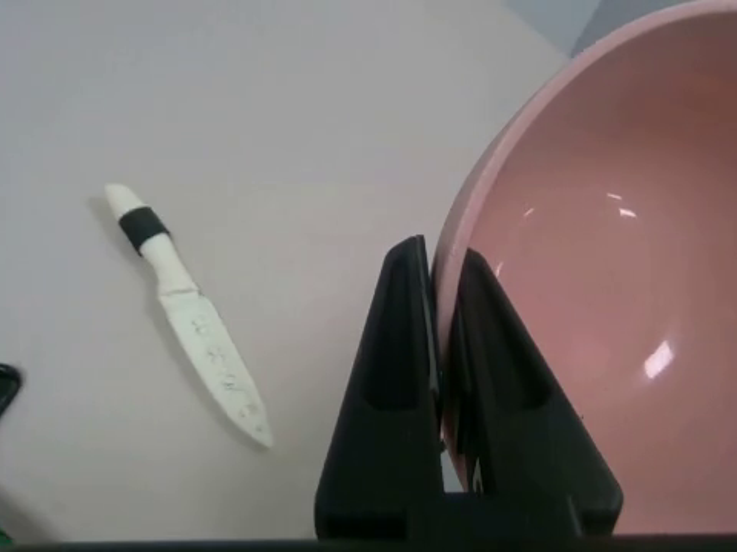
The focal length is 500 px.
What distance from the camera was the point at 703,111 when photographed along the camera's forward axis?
0.447 ft

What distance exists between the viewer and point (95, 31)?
1.542ft

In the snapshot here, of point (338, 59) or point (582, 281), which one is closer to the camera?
point (582, 281)

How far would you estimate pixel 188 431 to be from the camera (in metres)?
0.28

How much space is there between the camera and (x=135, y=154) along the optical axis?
1.279ft

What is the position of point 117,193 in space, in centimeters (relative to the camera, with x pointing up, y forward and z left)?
(5.5, 34.6, 16.7)

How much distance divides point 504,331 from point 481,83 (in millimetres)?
625

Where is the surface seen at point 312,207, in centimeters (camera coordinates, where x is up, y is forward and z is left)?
(5.5, 41.0, 4.5)

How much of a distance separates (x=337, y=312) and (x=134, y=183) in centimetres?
17.3

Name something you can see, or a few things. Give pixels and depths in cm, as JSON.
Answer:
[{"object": "knife", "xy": [192, 331], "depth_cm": 30.3}]

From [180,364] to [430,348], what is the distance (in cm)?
24.3

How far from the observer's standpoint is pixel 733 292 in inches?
6.18

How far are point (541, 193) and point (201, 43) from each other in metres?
0.47

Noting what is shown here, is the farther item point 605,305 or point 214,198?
point 214,198

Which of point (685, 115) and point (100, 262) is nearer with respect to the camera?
point (685, 115)

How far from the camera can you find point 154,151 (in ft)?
1.30

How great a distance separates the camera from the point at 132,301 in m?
0.31

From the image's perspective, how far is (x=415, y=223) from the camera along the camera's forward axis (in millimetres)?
435
